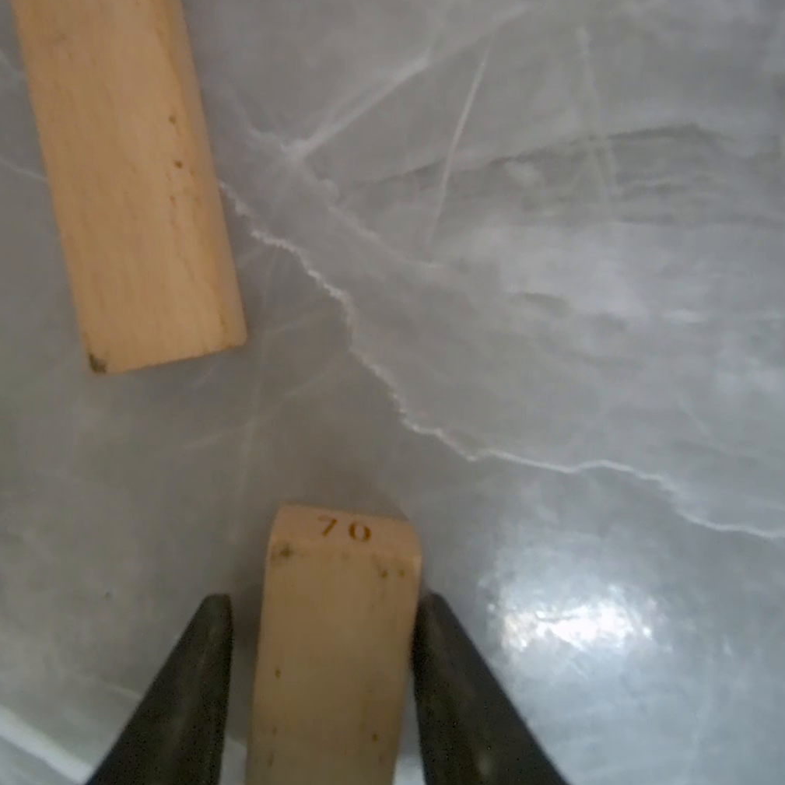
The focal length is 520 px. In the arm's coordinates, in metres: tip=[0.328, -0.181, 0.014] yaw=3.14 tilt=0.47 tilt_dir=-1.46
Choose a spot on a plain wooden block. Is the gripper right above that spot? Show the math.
Plain wooden block: pixel (340, 600)
Where the gripper would land: (319, 629)
Error right in the image ≈ 0.004 m
Error up in the image ≈ 0.010 m
Image right, in the arm's axes = (cos(yaw), sin(yaw)) = (cos(3.14), sin(3.14)) = (-1.000, 0.002)
Image up, in the arm's axes = (-sin(yaw), cos(yaw)) = (-0.002, -1.000)
Move = error right × image right + error up × image up = 0.004 × (-1.000, 0.002) + 0.010 × (-0.002, -1.000) = (-0.004, -0.010) m
New position = tip + move = (0.328, -0.181) + (-0.004, -0.010) = (0.324, -0.191) m
Length of the move = √((-0.004)² + (-0.010)²) = 0.011 m
Lined up (within 0.02 m)? 0.011 < 0.02, so yes
